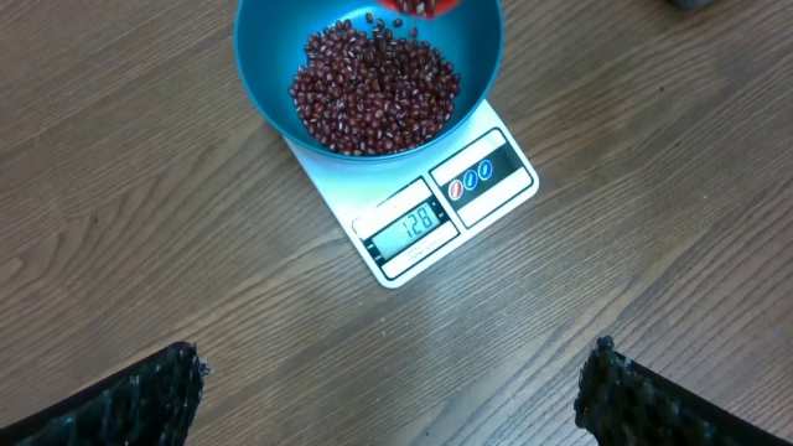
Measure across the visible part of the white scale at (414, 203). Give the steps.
Physical span ≈ 15.0 cm
Edge pixels: (337, 217), (494, 114)
Span in the image = √((494 − 337)² + (217 − 114)²) = 188 px
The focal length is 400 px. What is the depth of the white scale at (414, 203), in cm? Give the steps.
Depth = focal length × physical span ÷ span in the image = 400 × 15.0 ÷ 188 = 31.9 cm
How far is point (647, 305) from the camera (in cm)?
32.3
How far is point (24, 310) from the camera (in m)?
0.327
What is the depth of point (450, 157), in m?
0.318
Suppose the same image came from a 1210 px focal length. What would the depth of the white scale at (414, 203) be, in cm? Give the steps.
Depth = focal length × physical span ÷ span in the image = 1210 × 15.0 ÷ 188 = 96.5 cm
